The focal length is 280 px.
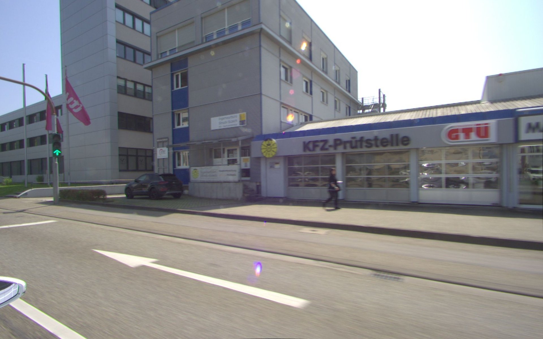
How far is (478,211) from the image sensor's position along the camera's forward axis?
1087 cm

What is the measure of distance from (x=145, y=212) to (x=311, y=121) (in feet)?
54.3

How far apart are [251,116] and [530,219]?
45.3 feet

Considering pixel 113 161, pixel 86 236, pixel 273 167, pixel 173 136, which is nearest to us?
pixel 86 236

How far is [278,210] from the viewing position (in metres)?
11.7

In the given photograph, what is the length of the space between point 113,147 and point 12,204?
12000 mm

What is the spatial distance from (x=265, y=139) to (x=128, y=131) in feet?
57.7

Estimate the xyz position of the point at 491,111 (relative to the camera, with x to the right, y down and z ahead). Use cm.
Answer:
(1029, -284, 1301)

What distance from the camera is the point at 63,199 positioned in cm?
1488

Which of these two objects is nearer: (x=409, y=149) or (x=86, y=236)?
(x=86, y=236)

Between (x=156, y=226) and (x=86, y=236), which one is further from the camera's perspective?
(x=156, y=226)

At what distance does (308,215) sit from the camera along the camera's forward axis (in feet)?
32.0

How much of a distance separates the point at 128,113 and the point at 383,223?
27.0 meters

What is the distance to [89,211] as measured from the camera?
37.0ft

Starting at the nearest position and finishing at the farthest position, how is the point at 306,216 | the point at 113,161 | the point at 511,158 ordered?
the point at 306,216, the point at 511,158, the point at 113,161

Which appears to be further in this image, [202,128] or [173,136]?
[173,136]

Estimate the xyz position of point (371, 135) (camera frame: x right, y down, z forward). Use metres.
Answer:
(4.76, -1.81, 13.25)

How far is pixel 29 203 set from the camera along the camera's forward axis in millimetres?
14646

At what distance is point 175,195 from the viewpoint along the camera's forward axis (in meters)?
17.2

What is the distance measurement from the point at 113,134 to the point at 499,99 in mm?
29075

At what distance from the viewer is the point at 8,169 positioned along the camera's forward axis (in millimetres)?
47491

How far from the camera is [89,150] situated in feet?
90.2

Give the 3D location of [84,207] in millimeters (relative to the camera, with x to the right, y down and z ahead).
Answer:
(-8476, 1416, 12548)
